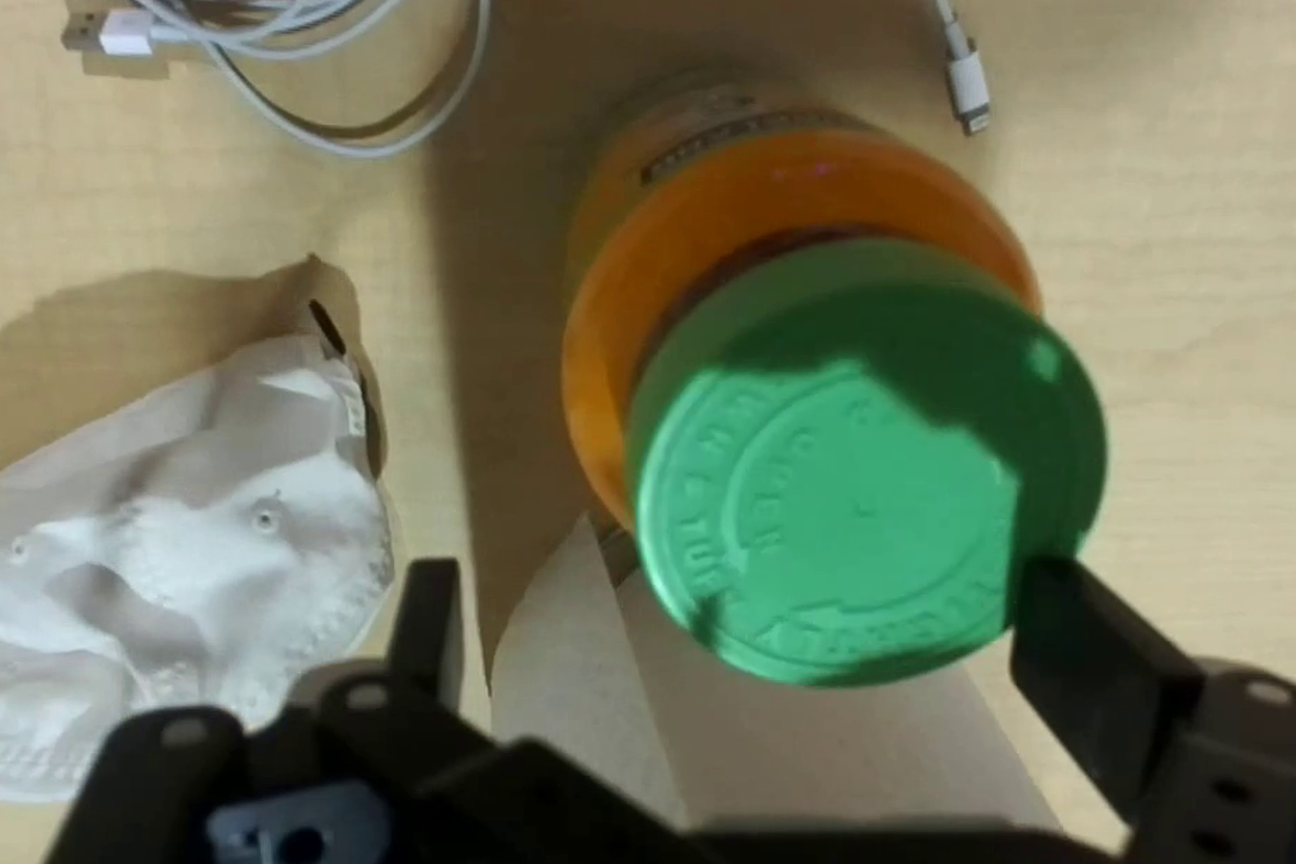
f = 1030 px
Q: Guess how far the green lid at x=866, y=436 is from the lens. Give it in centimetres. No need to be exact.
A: 15 centimetres
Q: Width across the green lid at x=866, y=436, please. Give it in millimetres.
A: 68 millimetres
